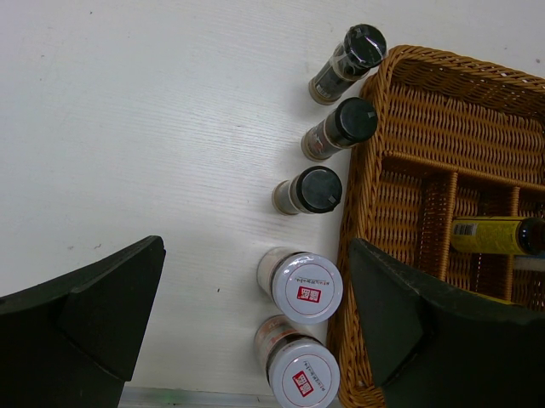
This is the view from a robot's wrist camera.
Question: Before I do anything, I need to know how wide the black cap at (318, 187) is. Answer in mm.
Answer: 39 mm

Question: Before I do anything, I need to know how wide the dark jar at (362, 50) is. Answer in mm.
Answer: 35 mm

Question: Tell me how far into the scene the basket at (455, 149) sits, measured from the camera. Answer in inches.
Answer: 16.7 in

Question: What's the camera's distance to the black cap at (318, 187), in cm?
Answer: 28.1 cm

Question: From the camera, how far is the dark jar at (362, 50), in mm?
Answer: 295 mm

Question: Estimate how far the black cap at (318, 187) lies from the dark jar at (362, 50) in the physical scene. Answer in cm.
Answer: 13.0 cm

